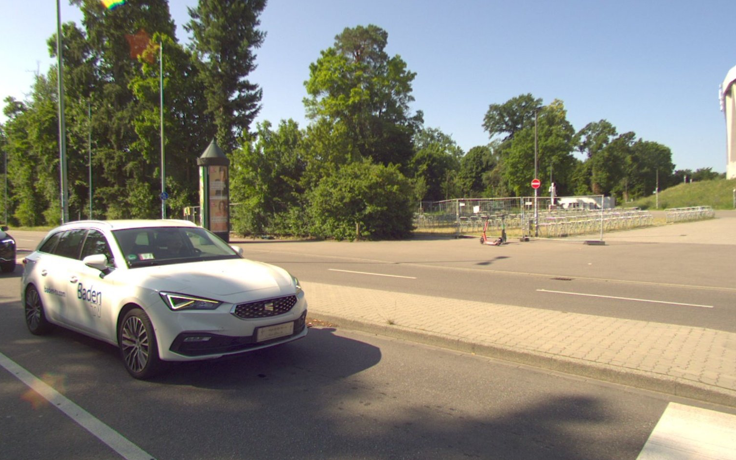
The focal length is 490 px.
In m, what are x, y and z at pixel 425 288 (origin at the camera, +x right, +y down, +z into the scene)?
(1.17, 1.17, 10.12)

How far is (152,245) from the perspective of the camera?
6.38 meters

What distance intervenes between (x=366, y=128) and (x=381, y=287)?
4491 cm

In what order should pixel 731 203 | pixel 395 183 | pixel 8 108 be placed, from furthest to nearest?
1. pixel 8 108
2. pixel 731 203
3. pixel 395 183

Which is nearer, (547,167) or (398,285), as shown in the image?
(398,285)

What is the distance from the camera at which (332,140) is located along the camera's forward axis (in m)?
27.2

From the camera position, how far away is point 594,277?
12.7 meters

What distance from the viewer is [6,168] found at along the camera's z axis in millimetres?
65792

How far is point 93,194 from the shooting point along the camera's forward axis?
163 ft

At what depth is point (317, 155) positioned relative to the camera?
2742cm

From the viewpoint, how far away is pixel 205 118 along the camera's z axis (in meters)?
40.0

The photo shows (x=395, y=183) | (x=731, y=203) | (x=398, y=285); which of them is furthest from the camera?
(x=731, y=203)

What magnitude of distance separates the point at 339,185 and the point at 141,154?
30895 mm

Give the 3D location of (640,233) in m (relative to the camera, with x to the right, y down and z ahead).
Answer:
(14.38, 0.15, 26.54)

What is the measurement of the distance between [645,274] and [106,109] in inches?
1679

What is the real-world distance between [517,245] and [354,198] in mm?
8254

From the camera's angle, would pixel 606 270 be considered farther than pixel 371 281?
Yes

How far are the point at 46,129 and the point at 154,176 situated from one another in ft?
52.7

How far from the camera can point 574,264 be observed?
15.0 m

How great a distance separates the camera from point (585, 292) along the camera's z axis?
9993 millimetres

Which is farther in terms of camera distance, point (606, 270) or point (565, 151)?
point (565, 151)

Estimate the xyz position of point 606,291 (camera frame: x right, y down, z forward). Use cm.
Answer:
(484, 120, 1022)

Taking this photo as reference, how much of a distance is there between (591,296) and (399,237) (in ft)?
54.5
